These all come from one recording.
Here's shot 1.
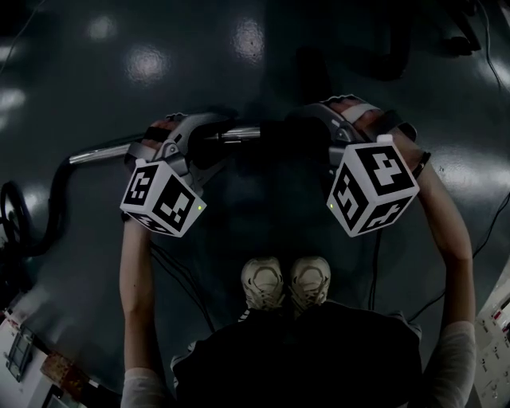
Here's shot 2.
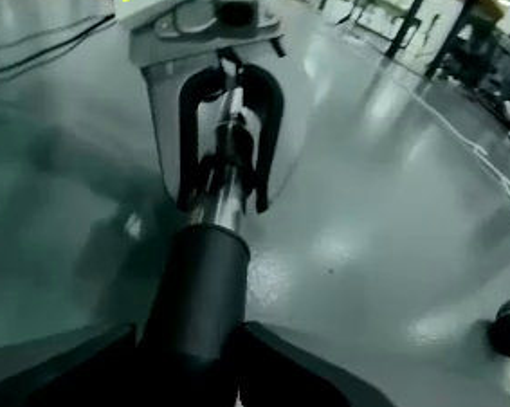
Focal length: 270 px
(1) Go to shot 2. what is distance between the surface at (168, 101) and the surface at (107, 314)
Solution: Approximately 0.167 m
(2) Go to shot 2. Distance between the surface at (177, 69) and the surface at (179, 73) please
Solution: Approximately 0.003 m
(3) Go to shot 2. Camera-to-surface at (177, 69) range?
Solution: Approximately 0.174 m
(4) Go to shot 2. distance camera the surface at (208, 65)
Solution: Approximately 0.177 m
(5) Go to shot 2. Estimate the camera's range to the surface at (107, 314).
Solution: Approximately 0.179 m
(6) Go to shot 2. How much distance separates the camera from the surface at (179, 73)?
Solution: Approximately 0.175 m
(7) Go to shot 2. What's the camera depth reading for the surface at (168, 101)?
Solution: Approximately 0.180 m
